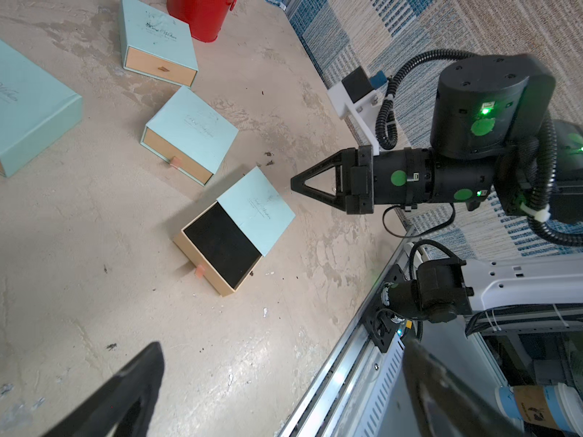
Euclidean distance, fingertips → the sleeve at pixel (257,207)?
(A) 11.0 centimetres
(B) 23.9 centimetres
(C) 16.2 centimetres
(B)
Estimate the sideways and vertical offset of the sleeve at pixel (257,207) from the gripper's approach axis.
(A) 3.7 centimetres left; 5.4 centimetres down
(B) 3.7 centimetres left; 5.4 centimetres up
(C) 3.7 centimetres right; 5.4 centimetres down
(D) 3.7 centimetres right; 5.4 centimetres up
(A)
